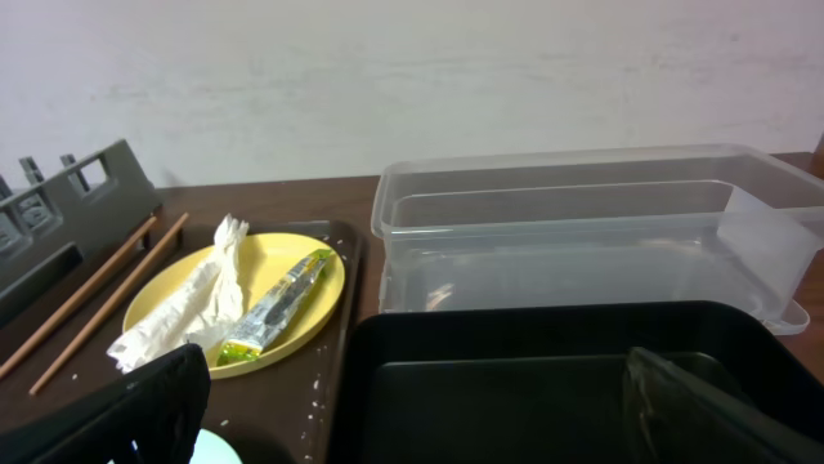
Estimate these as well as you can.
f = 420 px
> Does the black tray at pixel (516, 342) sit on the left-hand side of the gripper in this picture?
no
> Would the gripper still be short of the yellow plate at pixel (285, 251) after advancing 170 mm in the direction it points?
yes
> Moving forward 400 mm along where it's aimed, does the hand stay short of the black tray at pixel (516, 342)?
no
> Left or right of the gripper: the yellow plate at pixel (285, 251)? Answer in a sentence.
It's left for the yellow plate at pixel (285, 251).
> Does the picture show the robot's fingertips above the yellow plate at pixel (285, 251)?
No.
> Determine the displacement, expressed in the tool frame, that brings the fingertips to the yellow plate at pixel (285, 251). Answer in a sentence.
Go 126 mm to the left, 123 mm down and 300 mm forward.
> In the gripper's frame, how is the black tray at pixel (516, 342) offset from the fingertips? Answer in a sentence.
The TCP reaches the black tray at pixel (516, 342) after a tool-frame translation of 77 mm to the right, 126 mm down and 167 mm forward.
